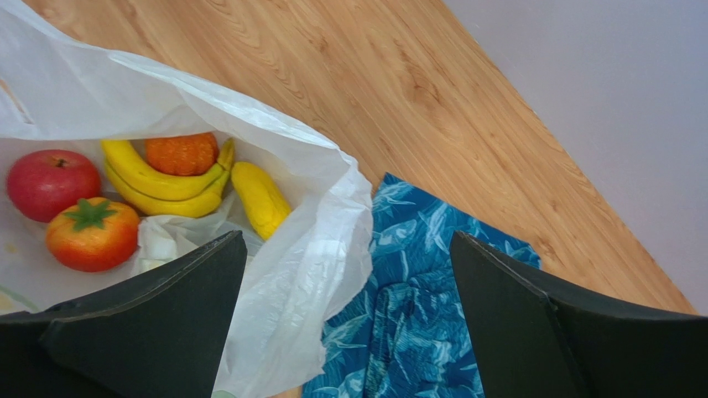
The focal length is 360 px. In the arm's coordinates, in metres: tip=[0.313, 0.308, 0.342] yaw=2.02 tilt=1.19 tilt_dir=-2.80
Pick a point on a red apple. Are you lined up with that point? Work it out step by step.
Red apple: pixel (41, 184)
Going straight down, the gripper lands at: (290, 283)
Error right in the image: about -0.257 m
Error up in the image: about 0.091 m
Image right, in the arm's axes = (cos(yaw), sin(yaw)) = (cos(2.02), sin(2.02)) = (-0.434, 0.901)
Image up, in the arm's axes = (-sin(yaw), cos(yaw)) = (-0.901, -0.434)
Move = error right * image right + error up * image up = -0.257 * (-0.434, 0.901) + 0.091 * (-0.901, -0.434) = (0.030, -0.271) m
Goal = tip + move = (0.313, 0.308) + (0.030, -0.271) = (0.343, 0.037) m
Length of the move = sqrt(0.030^2 + (-0.271)^2) = 0.273 m
Lined up (within 0.02 m)? 0.273 >= 0.02, so no
